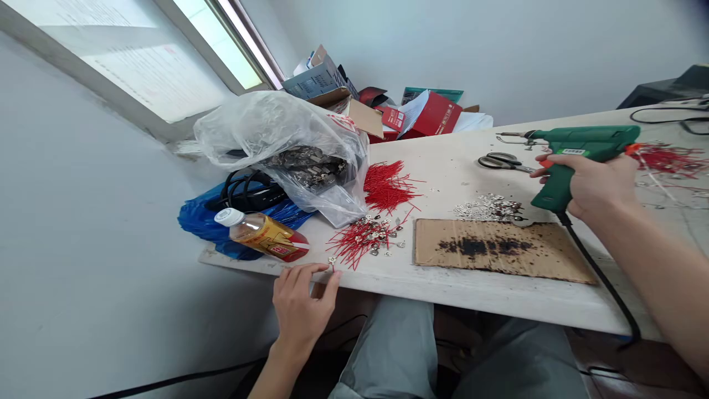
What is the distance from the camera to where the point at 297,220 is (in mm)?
409

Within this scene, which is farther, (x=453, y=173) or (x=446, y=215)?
(x=453, y=173)

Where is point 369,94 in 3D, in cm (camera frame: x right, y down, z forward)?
(8.4, -76.7, 96.3)

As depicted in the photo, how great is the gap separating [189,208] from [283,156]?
0.220 m

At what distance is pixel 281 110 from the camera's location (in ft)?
1.026

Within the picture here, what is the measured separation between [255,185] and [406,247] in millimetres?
369

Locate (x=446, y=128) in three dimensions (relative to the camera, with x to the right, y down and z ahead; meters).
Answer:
(0.499, -0.518, 0.954)

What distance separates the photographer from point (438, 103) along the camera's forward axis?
936 millimetres

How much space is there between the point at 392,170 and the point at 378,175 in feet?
0.141

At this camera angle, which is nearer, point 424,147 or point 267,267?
point 267,267

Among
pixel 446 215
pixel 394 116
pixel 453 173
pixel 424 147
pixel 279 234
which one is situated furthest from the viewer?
pixel 394 116

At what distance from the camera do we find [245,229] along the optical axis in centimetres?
25.6

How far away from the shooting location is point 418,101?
98.4 centimetres

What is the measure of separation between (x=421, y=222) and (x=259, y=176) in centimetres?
36.3

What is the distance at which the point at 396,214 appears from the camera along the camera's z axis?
1.239 ft

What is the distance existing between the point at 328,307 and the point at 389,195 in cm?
29.8

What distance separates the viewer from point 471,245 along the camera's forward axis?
0.940 ft

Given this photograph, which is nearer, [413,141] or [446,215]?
[446,215]

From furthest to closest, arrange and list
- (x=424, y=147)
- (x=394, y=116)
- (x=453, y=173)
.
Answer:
(x=394, y=116) → (x=424, y=147) → (x=453, y=173)

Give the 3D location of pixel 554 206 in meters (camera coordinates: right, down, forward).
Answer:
(0.298, 0.012, 0.264)

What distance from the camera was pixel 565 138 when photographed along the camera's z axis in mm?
263

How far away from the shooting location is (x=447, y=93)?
1005mm

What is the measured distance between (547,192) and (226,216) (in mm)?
475
